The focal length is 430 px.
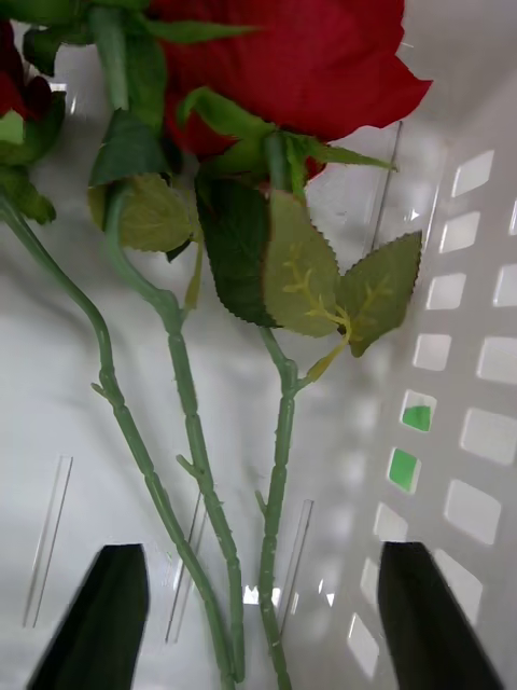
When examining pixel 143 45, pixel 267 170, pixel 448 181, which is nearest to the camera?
pixel 143 45

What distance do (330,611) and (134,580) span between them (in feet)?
0.40

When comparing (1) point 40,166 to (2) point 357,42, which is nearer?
(2) point 357,42

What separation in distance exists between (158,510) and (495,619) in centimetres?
12.4

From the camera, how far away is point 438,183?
0.19 metres

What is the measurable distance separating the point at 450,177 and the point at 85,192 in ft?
0.52

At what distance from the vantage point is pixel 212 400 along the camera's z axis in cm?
18.1

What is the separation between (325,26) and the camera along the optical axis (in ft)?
0.39

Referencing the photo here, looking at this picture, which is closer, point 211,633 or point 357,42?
point 357,42

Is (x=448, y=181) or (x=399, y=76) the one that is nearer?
(x=399, y=76)

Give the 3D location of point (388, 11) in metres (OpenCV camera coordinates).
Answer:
(0.039, -0.096, 0.121)

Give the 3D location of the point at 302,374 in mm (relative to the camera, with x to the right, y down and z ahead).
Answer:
(21, 12, 185)

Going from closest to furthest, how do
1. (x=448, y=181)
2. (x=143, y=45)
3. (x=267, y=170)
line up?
(x=143, y=45) < (x=267, y=170) < (x=448, y=181)

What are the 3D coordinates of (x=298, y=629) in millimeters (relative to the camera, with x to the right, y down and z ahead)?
(20, 126, 187)

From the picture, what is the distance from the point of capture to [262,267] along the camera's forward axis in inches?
5.47

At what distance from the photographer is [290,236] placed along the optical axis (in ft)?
0.44

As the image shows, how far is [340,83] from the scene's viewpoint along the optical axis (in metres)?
0.13

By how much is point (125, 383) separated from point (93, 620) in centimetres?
10.2

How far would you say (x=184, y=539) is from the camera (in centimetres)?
18.1

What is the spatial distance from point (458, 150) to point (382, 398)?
0.12 m

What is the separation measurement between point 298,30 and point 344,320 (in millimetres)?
90

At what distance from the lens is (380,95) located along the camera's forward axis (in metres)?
0.14

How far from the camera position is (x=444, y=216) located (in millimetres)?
186
